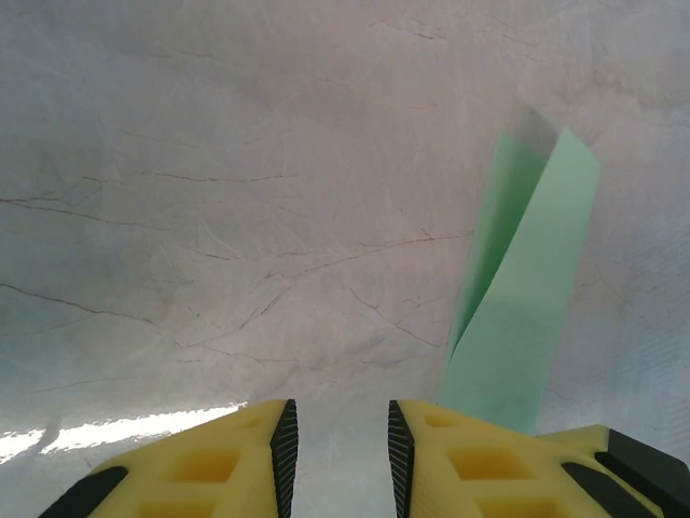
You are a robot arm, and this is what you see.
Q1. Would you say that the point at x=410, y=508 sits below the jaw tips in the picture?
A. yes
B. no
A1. A. yes

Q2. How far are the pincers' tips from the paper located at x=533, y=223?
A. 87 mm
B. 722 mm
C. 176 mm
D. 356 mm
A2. C. 176 mm

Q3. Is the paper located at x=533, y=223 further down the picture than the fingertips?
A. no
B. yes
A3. A. no

